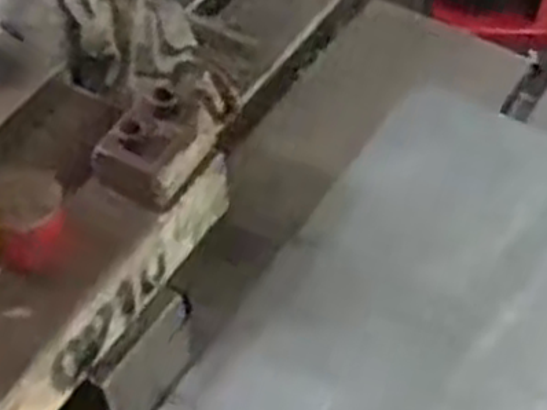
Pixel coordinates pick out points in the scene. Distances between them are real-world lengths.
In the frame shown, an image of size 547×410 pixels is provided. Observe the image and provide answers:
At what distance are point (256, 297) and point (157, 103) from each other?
0.19 meters

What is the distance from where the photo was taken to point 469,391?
0.65 m

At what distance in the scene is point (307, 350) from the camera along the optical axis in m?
0.66

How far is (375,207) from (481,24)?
595 millimetres

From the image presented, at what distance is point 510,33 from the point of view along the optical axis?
4.183ft

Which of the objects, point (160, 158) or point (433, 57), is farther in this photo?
point (433, 57)

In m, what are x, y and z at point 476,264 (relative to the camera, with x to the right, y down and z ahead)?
(0.151, 0.044, 0.719)

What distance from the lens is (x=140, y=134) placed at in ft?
1.83

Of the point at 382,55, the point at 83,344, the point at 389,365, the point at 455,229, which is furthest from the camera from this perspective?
the point at 382,55

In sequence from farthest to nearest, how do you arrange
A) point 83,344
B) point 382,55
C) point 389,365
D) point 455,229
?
1. point 382,55
2. point 455,229
3. point 389,365
4. point 83,344

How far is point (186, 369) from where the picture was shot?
65.4cm

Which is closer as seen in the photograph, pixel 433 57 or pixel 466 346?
pixel 466 346

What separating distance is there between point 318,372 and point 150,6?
352 mm

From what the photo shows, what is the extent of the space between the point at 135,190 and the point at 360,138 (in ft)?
0.93

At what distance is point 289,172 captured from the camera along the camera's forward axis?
0.77m

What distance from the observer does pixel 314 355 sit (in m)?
0.66

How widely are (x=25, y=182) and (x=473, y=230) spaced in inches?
13.62

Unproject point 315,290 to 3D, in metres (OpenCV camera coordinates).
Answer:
(0.030, 0.062, 0.705)

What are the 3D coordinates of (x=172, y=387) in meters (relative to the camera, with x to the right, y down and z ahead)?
(-0.067, 0.121, 0.653)

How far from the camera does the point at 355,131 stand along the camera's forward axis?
2.627ft

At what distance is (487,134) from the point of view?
30.90 inches

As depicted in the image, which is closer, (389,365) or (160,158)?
(160,158)

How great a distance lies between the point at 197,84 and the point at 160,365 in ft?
0.61
